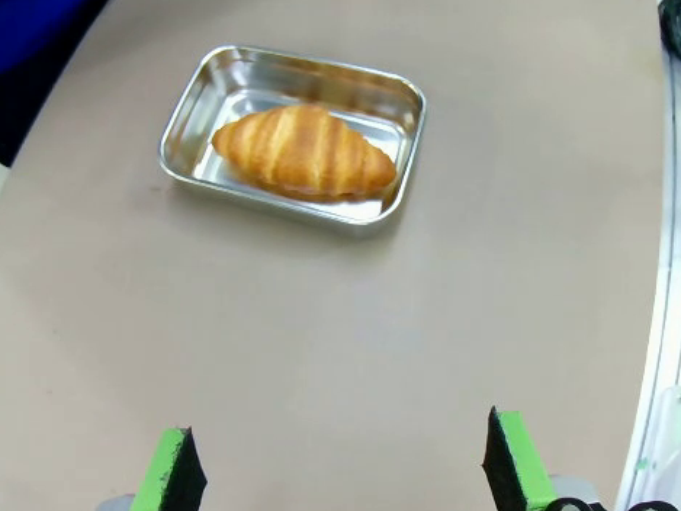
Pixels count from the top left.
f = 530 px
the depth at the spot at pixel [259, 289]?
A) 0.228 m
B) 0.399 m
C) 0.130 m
B
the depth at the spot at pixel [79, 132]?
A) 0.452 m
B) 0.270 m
A
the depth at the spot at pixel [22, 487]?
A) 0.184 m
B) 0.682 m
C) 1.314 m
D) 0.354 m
D
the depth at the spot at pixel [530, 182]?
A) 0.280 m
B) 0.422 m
B
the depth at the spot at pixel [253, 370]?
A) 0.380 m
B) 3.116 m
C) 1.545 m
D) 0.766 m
A
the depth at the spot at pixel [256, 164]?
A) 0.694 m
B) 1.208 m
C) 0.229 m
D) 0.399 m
D
